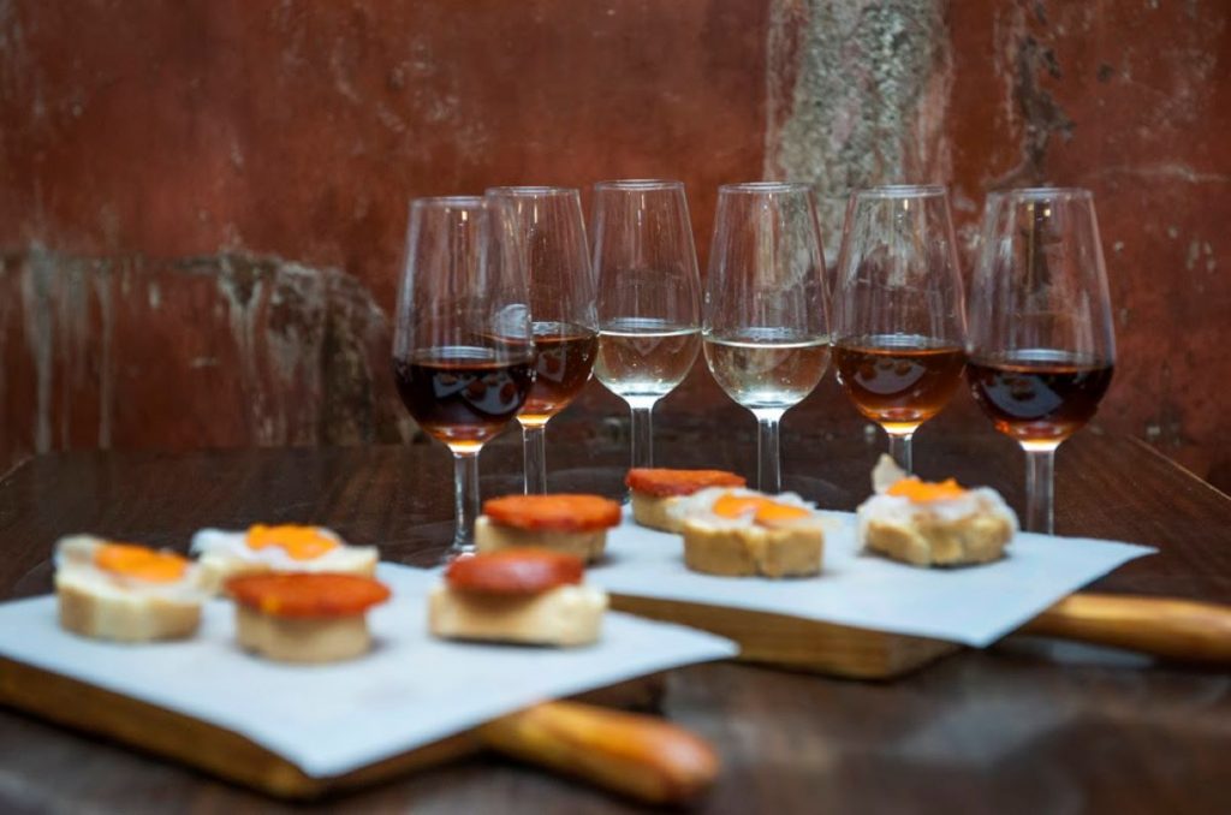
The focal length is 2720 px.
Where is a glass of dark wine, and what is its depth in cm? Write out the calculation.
Pixel: (462, 335)
Endpoints: (459, 197), (467, 552)
Span in the image = √((467 - 459)² + (552 - 197)²) = 355 px
Real span ≈ 14.8 cm
Depth = focal length · real span / span in the image = 2720 · 14.8 / 355 = 113.4 cm
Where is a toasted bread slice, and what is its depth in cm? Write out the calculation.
Pixel: (518, 616)
Endpoints: (427, 614), (602, 617)
Span in the image = √((602 - 427)² + (617 - 614)²) = 175 px
Real span ≈ 5.9 cm
Depth = focal length · real span / span in the image = 2720 · 5.9 / 175 = 91.7 cm
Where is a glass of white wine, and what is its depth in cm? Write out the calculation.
Pixel: (766, 308)
Endpoints: (766, 183), (768, 491)
Span in the image = √((768 - 766)² + (491 - 183)²) = 308 px
Real span ≈ 14.2 cm
Depth = focal length · real span / span in the image = 2720 · 14.2 / 308 = 125.4 cm
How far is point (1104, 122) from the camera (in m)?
1.606
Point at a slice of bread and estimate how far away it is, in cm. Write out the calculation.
Pixel: (242, 566)
Endpoints: (200, 572), (375, 560)
Span in the image = √((375 - 200)² + (572 - 560)²) = 175 px
Real span ≈ 6.4 cm
Depth = focal length · real span / span in the image = 2720 · 6.4 / 175 = 99.5 cm
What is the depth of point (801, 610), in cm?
97.5
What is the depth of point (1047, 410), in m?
1.125
